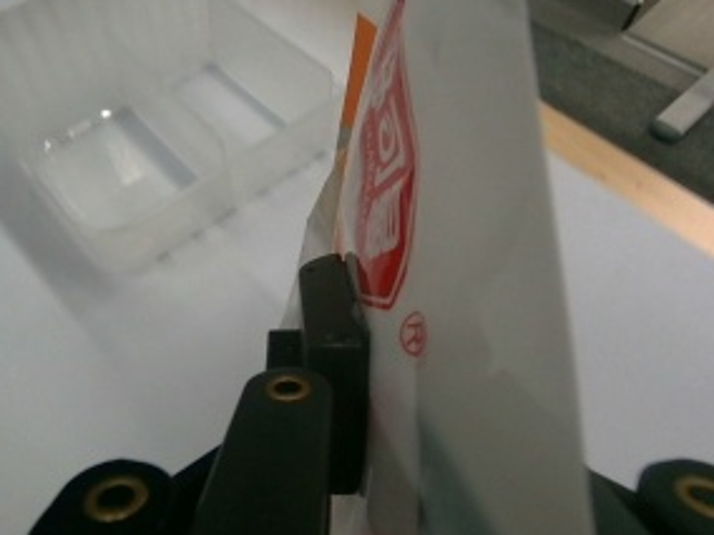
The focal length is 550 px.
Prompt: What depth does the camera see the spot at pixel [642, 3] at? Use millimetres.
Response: 1525 mm

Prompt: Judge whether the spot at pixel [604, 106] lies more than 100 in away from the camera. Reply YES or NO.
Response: NO

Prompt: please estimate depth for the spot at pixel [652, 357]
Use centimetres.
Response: 30.6 cm

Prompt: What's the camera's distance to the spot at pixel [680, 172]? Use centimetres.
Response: 129.1 cm

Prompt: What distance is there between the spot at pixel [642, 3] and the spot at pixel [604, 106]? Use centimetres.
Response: 36.4 cm

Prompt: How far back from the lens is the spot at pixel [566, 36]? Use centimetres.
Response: 152.9 cm

